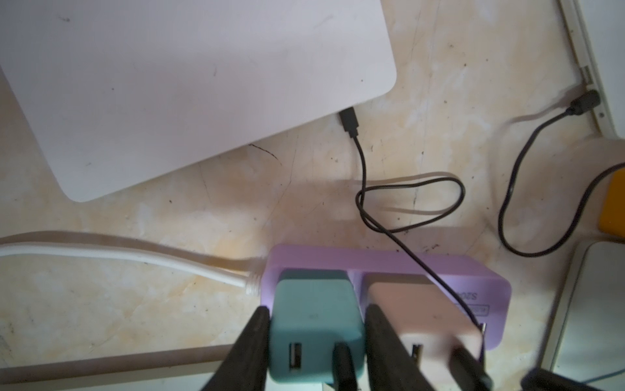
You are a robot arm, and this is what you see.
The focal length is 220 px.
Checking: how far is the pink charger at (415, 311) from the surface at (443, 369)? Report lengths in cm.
about 2.2 centimeters
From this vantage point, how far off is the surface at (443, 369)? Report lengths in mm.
about 92 millimeters
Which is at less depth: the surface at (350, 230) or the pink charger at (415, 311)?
the pink charger at (415, 311)
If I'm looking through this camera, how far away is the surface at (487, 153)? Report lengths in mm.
about 155 millimeters
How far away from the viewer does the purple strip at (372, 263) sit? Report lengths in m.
about 0.139 meters
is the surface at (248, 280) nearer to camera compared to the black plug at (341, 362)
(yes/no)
no
